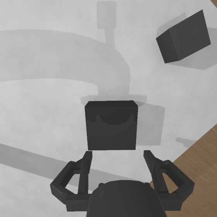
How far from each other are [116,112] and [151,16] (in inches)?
7.46

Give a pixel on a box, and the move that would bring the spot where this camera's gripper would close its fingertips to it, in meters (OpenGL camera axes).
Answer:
(111, 124), offset (-0.007, 0.028, -0.068)

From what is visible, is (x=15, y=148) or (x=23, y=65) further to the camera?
(x=15, y=148)

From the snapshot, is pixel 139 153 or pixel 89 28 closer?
pixel 89 28

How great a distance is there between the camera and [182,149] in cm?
29.1

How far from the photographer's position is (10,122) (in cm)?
27.0

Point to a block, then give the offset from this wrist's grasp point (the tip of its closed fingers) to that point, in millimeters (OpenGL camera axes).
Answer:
(184, 38), offset (104, 167, -23)

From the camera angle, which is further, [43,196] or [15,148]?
[43,196]

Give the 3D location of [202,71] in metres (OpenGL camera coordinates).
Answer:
(0.194, 0.078, -0.235)

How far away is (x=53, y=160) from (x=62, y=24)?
1.029 feet

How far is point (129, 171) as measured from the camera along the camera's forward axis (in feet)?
1.023

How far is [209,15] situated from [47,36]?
0.998ft

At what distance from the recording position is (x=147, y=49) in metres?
0.224

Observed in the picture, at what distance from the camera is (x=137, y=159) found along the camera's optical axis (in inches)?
11.82

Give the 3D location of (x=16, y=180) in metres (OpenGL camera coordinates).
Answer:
(-0.262, -0.206, -0.322)

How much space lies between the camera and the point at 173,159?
0.300 meters

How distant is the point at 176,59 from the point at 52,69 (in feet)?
0.767

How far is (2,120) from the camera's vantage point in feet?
0.880

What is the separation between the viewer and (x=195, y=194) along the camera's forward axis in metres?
1.229
